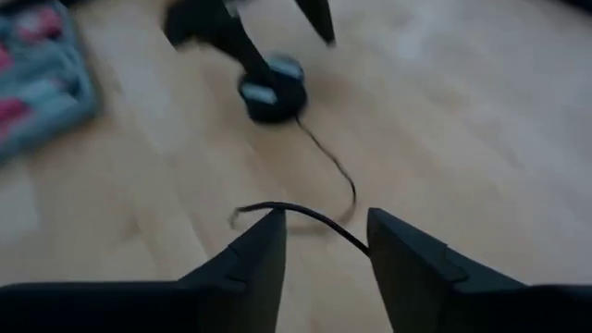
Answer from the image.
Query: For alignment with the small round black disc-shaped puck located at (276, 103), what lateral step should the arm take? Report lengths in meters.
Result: 0.034 meters left
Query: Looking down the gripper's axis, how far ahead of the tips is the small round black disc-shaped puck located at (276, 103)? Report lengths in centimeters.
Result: approximately 20.4 centimeters
